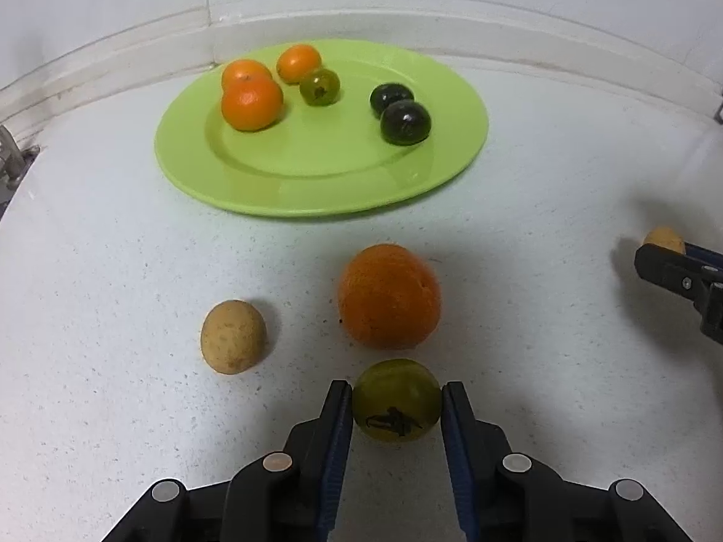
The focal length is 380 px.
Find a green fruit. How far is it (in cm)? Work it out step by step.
Position in the image: (395, 396)
Edge pixels: (396, 359), (396, 442)
Size in the image = 442 - 359 = 83 px
Physical size ~ 2.6 cm
Depth = focal length * physical size / size in the image = 380 * 2.6 / 83 = 11.9 cm
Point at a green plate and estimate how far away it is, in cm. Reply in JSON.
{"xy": [323, 160], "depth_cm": 20.4}
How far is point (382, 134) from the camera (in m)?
0.220
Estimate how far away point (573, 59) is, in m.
0.329
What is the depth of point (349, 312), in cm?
13.2
